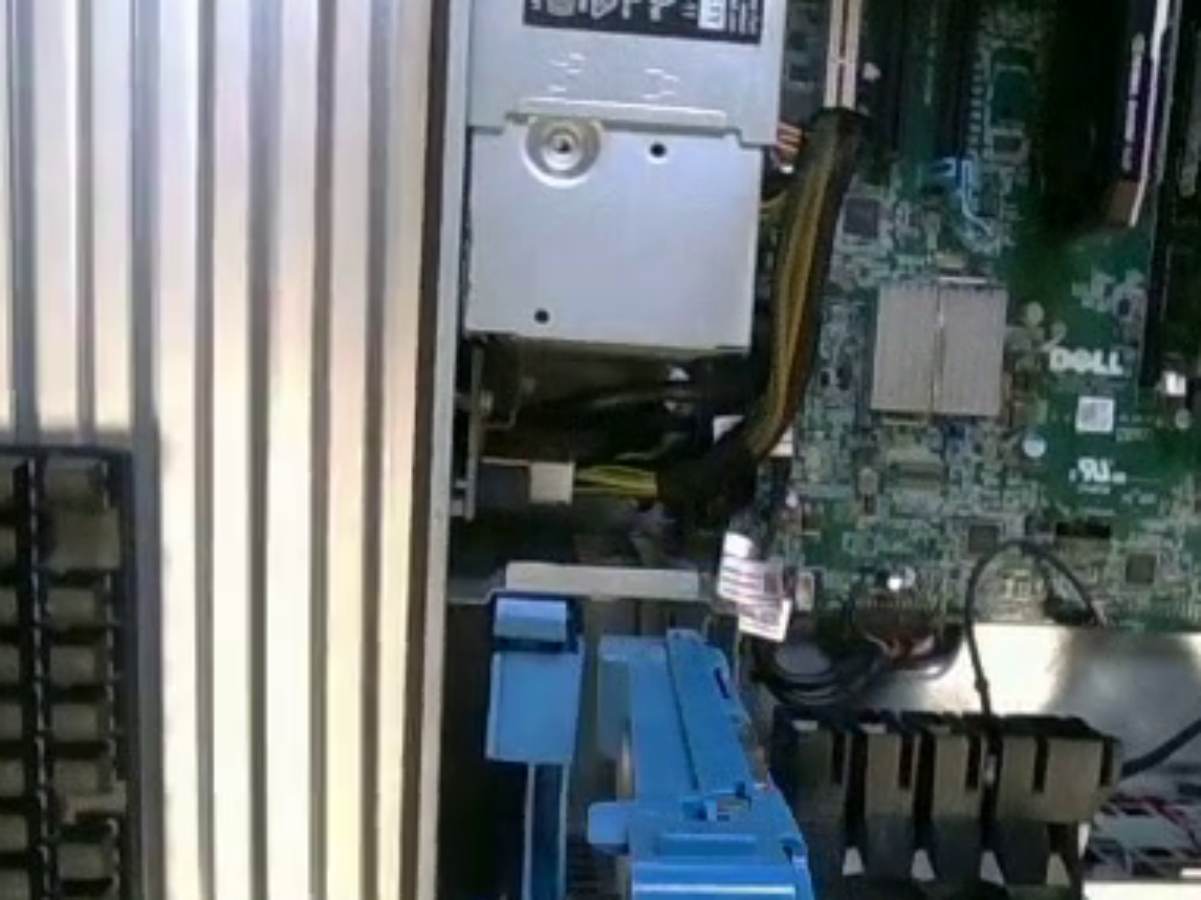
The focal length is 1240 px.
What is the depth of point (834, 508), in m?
0.429
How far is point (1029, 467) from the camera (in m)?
0.432
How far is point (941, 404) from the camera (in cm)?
41.7
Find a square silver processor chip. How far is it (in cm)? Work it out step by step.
Location: (941, 335)
Edge pixels: (876, 345), (1005, 351)
Size in the image = √((1005 − 876)² + (351 − 345)²) = 129 px
Physical size ≈ 4.3 cm
Depth = focal length × physical size / size in the image = 1240 × 4.3 / 129 = 41.3 cm
